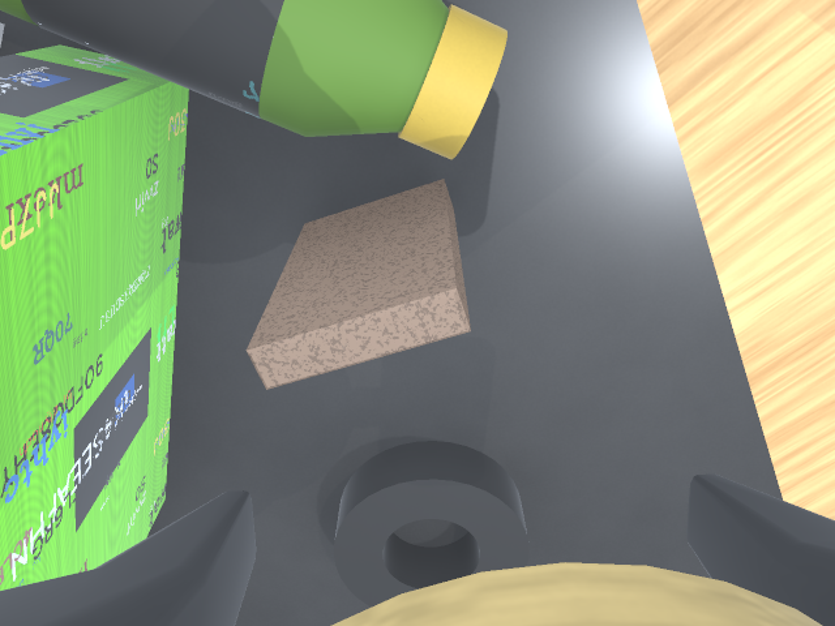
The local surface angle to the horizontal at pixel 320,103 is 38 degrees.
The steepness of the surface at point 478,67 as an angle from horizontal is 27 degrees.
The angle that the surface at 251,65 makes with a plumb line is 65 degrees.
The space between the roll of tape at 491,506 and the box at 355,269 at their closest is 0.073 metres.
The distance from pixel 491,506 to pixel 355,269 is 0.104 metres.
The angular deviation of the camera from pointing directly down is 27 degrees.
